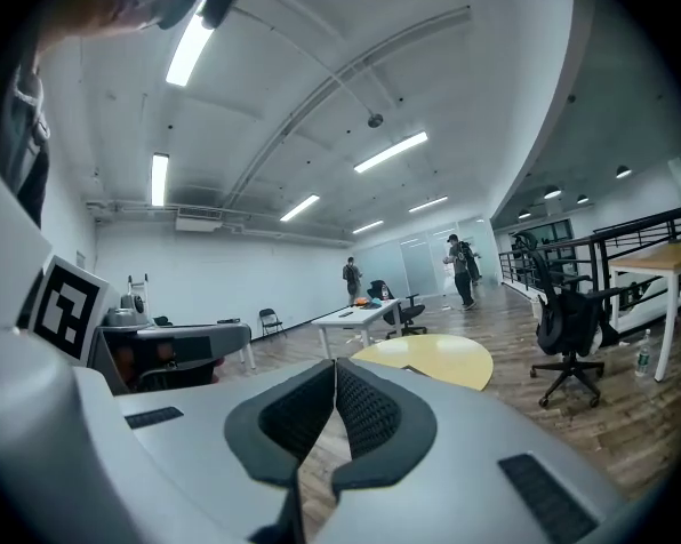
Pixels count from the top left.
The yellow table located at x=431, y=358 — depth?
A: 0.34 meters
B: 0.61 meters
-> B
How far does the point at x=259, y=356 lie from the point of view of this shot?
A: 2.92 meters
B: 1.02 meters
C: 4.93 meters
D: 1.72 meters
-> A
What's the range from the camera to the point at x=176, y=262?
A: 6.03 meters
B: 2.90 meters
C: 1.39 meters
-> B
